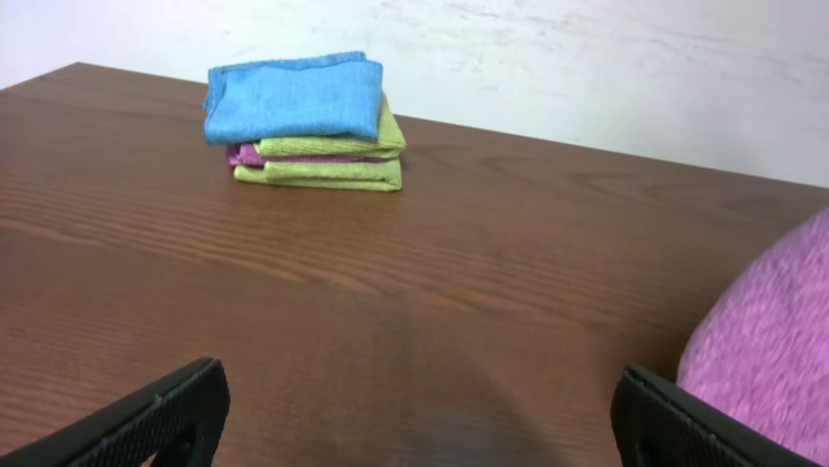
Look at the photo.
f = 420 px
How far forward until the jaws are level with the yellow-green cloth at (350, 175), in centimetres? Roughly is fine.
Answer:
34 centimetres
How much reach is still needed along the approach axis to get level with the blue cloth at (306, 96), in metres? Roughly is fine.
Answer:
0.35 metres
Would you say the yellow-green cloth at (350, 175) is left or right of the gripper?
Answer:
left
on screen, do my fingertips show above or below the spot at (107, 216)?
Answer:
below
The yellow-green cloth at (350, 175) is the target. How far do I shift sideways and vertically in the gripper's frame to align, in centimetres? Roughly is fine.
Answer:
left: 7 centimetres, then down: 6 centimetres
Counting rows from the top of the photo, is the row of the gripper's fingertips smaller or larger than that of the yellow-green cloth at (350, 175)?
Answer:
larger
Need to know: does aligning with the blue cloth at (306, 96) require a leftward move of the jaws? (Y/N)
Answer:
Y
